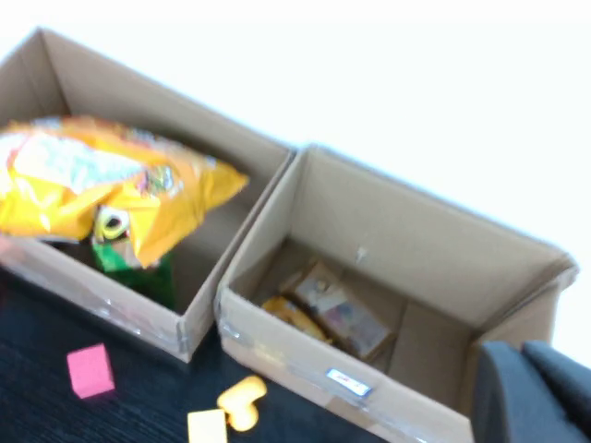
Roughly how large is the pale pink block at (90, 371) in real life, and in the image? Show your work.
Actual span: about 5.1 cm
Opposite edges: (84, 348), (96, 394)
Span in pixels = sqrt((96 - 84)^2 + (394 - 348)^2) = 48 px
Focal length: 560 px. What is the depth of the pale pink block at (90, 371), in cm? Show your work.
Distance = focal length * actual span / span in pixels = 560 * 5.1 / 48 = 59.5 cm
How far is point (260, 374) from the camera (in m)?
0.623
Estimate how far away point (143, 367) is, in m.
0.615
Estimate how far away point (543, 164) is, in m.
0.475
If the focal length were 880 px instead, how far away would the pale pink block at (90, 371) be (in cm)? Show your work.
Distance = focal length * actual span / span in pixels = 880 * 5.1 / 48 = 93.5 cm
